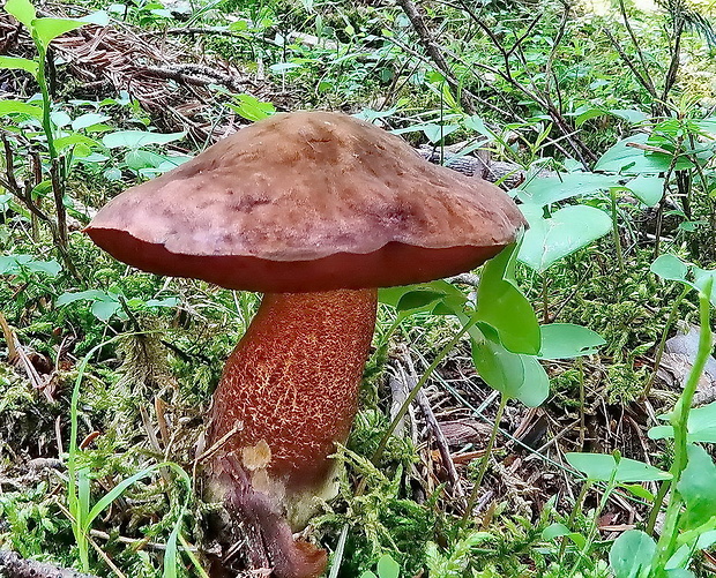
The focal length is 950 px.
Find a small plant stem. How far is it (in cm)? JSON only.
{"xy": [681, 432], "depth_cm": 23.8}
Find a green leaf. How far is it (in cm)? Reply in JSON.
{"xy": [507, 305], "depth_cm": 29.2}
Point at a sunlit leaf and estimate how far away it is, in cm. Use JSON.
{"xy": [609, 466], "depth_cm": 27.2}
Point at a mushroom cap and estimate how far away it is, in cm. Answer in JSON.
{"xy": [307, 212], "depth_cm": 26.5}
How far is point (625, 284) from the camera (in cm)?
46.8
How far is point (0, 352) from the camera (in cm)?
38.5
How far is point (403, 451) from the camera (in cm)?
35.3
